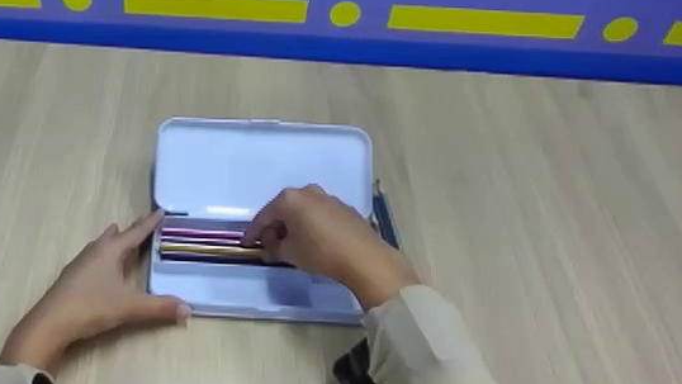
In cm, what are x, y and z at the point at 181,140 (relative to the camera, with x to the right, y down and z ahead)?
(-14.6, -4.5, 62.2)

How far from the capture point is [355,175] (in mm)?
665

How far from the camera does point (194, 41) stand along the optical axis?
78.5 centimetres

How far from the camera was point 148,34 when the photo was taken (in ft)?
2.547

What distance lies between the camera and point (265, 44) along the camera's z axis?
2.645 ft

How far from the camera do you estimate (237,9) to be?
77.4 cm

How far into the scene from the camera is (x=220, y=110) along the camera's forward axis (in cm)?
74.4

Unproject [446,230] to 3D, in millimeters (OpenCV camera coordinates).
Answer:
(95, 34, 704)

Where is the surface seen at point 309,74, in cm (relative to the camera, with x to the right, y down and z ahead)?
(-3.4, -13.7, 80.6)

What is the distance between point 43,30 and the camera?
2.458 ft

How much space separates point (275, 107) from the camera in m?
0.764

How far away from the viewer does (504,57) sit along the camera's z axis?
0.875 m
